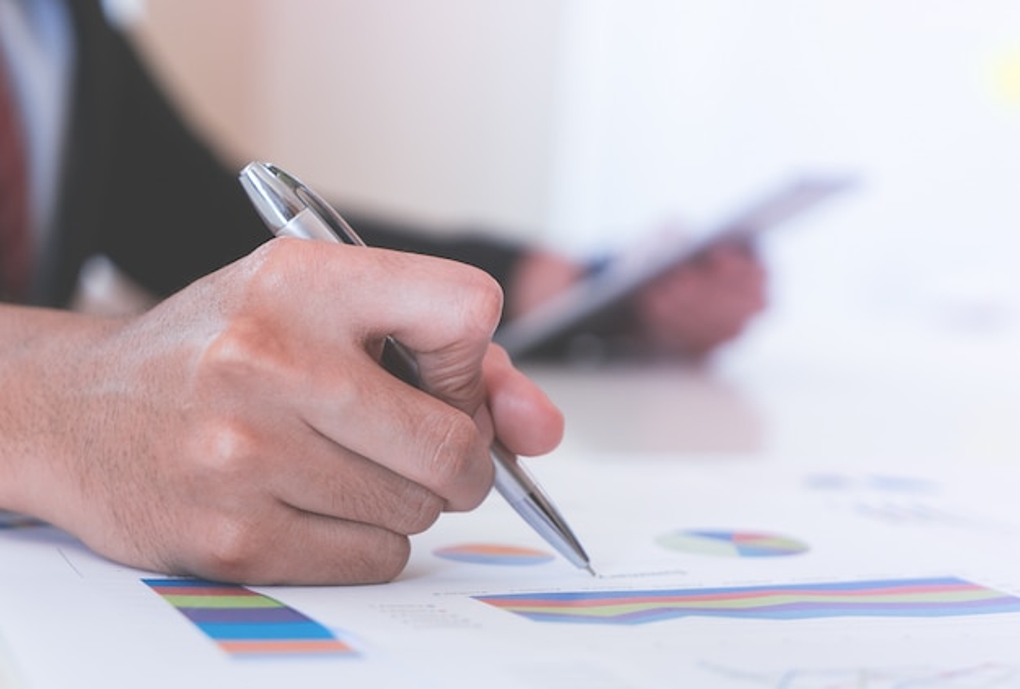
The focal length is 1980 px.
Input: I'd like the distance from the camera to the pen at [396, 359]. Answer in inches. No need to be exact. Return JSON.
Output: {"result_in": 19}
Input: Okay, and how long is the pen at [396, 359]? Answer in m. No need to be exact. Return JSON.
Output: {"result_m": 0.13}
